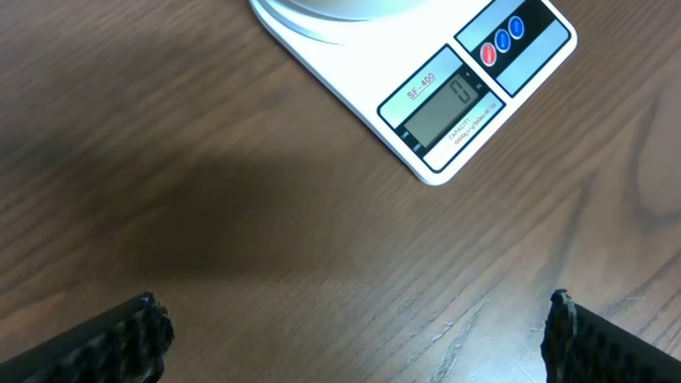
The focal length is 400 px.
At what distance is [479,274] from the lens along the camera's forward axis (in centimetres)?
24.4

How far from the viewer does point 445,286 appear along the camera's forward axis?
0.243 metres

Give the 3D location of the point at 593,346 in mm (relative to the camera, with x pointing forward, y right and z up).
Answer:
(79, 51, -31)

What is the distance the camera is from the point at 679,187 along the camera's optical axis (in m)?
0.255

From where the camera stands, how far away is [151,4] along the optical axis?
0.281 metres

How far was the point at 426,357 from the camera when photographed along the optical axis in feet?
0.769

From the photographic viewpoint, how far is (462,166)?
0.845ft

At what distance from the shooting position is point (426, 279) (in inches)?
9.58

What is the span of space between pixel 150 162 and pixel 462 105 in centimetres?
19.9

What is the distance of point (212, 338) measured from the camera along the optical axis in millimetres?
237

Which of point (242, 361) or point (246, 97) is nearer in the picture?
point (242, 361)

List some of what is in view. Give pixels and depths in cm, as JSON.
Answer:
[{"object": "scale", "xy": [474, 76], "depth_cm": 25.1}]

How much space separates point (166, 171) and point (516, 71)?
9.17 inches

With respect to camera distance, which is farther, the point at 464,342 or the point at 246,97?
the point at 246,97

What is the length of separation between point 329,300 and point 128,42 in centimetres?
21.7

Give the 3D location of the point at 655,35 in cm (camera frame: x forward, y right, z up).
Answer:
(27.8, 23.1, 11.5)

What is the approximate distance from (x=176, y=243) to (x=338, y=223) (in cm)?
9.8
